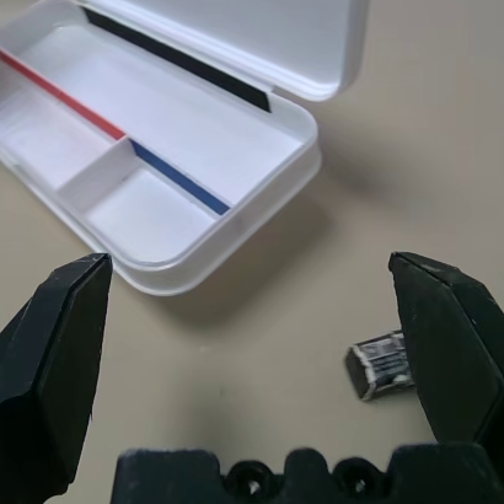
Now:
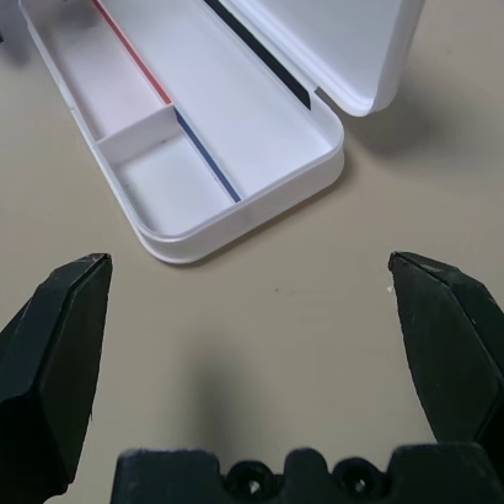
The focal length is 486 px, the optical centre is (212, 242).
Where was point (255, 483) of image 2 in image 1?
on the gripper
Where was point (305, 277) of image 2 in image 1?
[117, 351]
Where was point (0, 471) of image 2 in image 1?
on the gripper
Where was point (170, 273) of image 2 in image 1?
out of view
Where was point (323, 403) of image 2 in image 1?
hidden
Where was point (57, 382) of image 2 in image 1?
on the gripper
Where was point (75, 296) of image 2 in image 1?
on the gripper
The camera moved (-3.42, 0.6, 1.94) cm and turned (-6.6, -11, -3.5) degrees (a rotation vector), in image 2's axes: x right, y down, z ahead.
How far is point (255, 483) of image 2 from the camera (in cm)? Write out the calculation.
Match in image 1: it moves with the camera, so can't triangulate
Depth by eye ≈ 6.2 cm
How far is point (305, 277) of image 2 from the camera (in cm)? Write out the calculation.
Match in image 1: (117, 351)
Lens distortion: small
Without the rotation = (117, 351) rotated by (6.6, 11, 3.5) degrees = (208, 289)
Parallax in x = 208 − 305 = -97 px
Pixels from centre = 208 − 212 = -4 px
Depth = (focal length × move right − pixels from centre × move ahead) / parallax = (486 × (-3.42) − (-4) × 1.94) / (-97) = (-1662.12 − (-7.76)) / (-97) = -1654.36 / (-97) = 17.1 cm
